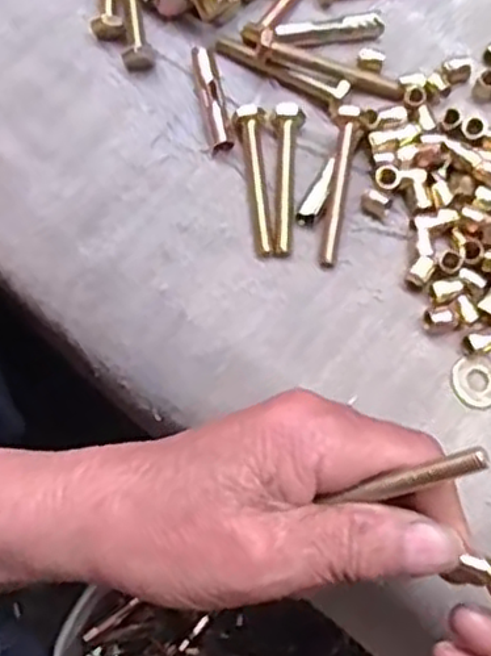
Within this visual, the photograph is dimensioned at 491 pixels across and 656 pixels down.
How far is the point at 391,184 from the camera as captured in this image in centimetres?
33.9

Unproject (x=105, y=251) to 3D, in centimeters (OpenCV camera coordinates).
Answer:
(-5.7, -3.1, 34.0)

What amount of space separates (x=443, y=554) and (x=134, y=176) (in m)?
0.202

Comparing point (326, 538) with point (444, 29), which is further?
point (444, 29)

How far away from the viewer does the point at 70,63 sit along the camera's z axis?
1.211 ft

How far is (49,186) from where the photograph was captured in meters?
0.350

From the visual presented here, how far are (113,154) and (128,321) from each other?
7.4 cm

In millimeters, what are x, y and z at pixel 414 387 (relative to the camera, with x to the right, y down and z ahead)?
(66, 23, 314)

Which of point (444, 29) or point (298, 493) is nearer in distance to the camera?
point (298, 493)

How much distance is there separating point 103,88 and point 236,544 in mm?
223

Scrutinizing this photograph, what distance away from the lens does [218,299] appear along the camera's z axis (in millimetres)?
335

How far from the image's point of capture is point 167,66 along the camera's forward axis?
14.60 inches

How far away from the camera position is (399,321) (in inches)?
12.67

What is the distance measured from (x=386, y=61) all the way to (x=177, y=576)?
0.791ft

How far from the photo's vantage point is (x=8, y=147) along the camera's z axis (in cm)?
35.7

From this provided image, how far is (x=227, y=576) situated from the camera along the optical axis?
0.229 m

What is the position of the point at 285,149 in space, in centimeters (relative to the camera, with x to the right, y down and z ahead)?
(1.7, -7.6, 35.2)

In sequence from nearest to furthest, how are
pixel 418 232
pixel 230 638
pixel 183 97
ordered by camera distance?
pixel 418 232
pixel 183 97
pixel 230 638

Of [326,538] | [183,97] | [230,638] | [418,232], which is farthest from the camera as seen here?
[230,638]

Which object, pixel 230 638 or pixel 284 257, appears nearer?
pixel 284 257

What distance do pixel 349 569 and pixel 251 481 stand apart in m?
0.039

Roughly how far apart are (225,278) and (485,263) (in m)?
0.104

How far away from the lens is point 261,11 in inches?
14.66
